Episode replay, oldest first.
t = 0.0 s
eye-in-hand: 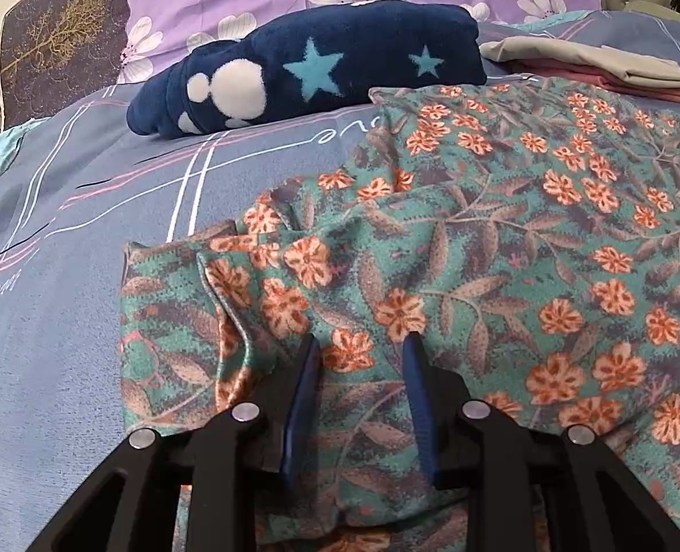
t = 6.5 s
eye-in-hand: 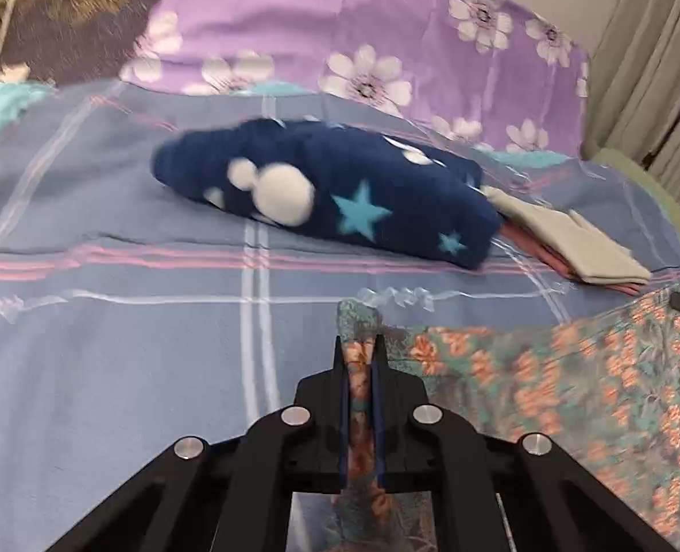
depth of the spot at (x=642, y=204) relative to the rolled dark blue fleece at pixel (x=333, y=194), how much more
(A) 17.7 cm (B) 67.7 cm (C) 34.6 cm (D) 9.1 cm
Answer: (C)
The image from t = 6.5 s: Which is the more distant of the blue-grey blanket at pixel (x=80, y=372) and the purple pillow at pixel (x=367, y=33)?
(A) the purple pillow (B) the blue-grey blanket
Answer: (A)
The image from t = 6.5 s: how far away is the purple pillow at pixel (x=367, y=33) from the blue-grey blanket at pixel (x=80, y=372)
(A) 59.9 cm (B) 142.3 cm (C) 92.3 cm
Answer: (C)
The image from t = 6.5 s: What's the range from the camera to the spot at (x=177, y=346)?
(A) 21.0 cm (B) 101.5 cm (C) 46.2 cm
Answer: (A)
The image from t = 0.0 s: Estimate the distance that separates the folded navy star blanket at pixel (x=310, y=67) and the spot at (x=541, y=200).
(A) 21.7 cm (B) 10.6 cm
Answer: (A)
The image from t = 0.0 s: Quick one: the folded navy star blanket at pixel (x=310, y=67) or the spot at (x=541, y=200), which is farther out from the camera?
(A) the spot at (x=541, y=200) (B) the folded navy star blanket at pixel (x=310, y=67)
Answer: (B)
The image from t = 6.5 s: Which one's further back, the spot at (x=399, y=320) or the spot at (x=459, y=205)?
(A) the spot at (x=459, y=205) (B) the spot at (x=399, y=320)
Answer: (A)
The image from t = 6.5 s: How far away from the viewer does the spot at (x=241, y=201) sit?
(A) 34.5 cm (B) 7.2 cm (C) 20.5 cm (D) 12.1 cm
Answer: (A)
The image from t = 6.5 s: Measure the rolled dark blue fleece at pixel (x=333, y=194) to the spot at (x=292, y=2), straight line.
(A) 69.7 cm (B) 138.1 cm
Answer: (A)
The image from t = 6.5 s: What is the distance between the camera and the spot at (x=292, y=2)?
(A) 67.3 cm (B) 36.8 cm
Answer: (A)
